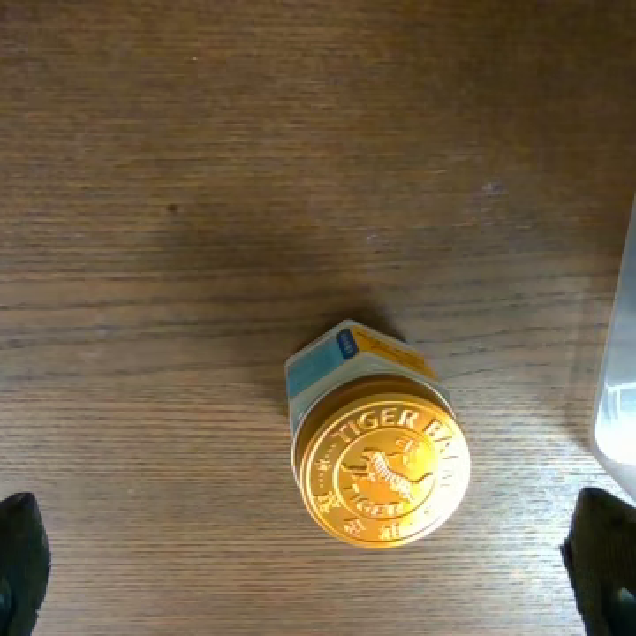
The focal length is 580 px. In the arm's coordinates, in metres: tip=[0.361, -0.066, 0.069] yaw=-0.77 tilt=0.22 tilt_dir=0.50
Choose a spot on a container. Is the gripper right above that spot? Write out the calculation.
Container: pixel (378, 447)
Spot straight below the gripper: (299, 437)
Gap right in the image ≈ 0.018 m
Gap up in the image ≈ -0.001 m
Image right, in the arm's axes = (cos(yaw), sin(yaw)) = (cos(-0.77), sin(-0.77)) = (0.718, -0.696)
Image up, in the arm's axes = (-sin(yaw), cos(yaw)) = (0.696, 0.718)
Move = gap right · image right + gap up · image up = 0.018 · (0.718, -0.696) + (-0.001) · (0.696, 0.718) = (0.012, -0.013) m
Target = tip + move = (0.361, -0.066) + (0.012, -0.013) = (0.373, -0.079) m
Distance to move = √(0.012² + (-0.013)²) = 0.018 m
Lined up (within 0.02 m)? 0.018 < 0.02, so yes
